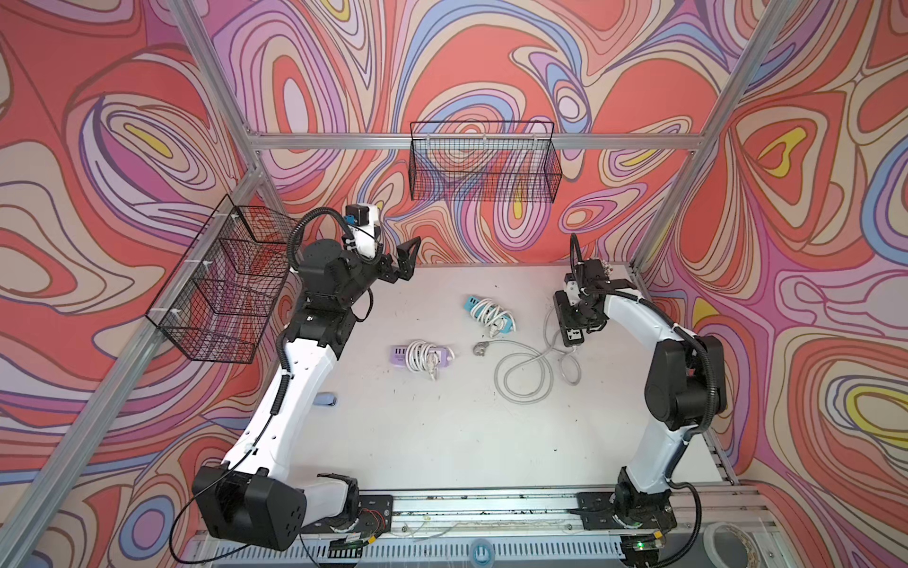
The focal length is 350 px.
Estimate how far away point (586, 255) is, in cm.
124.7
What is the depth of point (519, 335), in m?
1.037
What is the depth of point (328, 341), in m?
0.496
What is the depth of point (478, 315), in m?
1.027
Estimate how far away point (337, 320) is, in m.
0.523
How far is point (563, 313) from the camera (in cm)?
87.2
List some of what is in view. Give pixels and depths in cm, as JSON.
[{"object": "blue power strip with cord", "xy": [498, 321], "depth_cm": 99.6}, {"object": "aluminium frame", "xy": [697, 141], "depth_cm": 91.0}, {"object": "purple power strip with cord", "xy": [421, 356], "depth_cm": 91.9}]
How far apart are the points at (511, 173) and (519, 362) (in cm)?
54.8
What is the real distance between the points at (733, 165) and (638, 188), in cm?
24.3
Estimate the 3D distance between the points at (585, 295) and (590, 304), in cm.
2.3
